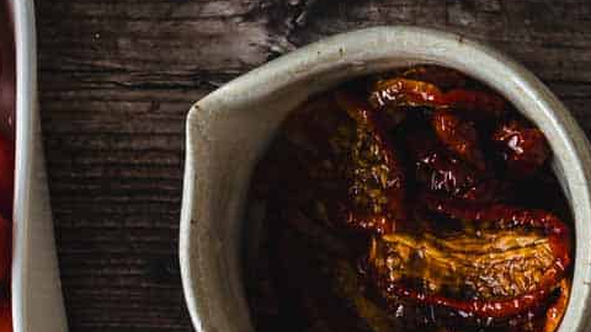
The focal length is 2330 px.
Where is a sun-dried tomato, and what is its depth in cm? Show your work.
Position in the image: (475, 263)
Edge pixels: (371, 269), (570, 255)
Span in pixels = √((570 - 371)² + (269 - 255)²) = 199 px
True span ≈ 4.6 cm
Distance from the camera = focal length × true span / span in pixels = 2330 × 4.6 / 199 = 53.9 cm
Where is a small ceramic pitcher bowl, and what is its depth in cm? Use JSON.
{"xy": [227, 203], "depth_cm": 54.8}
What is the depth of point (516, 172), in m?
0.544
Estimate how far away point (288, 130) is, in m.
0.556
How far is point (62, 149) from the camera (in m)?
0.592
